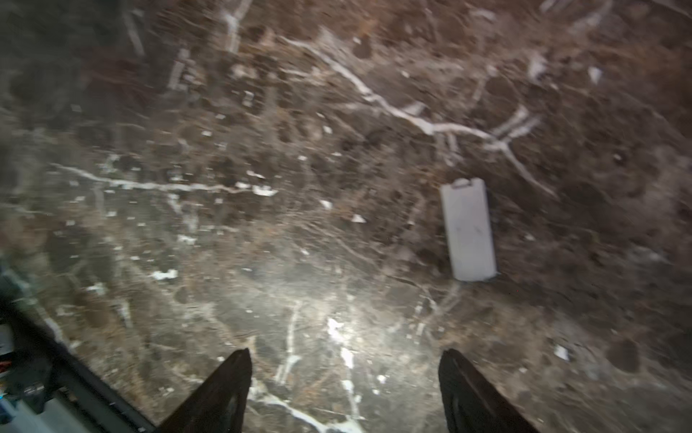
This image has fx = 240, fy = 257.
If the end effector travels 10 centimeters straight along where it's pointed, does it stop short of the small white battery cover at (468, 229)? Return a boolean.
false
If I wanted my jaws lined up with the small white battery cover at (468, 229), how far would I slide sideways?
8.3 centimeters right
